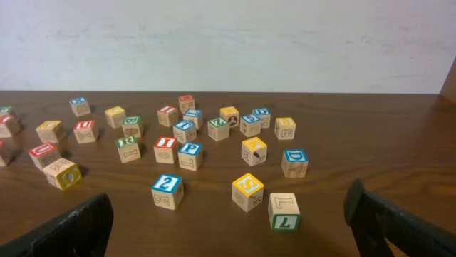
Which vertical edge of the frame is the closest one to the red-lettered cube at [86, 128], right or left?
Left

To crop this photo so the yellow-faced cube at [247, 189] is cut out but the red-lettered cube at [86, 128] stays in, which side should be trimmed: right or left?
Right

If both were identical tools, which would look smaller to this wrist camera, the green-faced cube at [282, 207] or the red-lettered cube at [86, 128]?
The red-lettered cube

Suppose a depth-based mist overlay is applied to the picture. Which of the green-faced cube at [282, 207] or the red-lettered cube at [86, 128] would be hidden less by the mist?
The green-faced cube

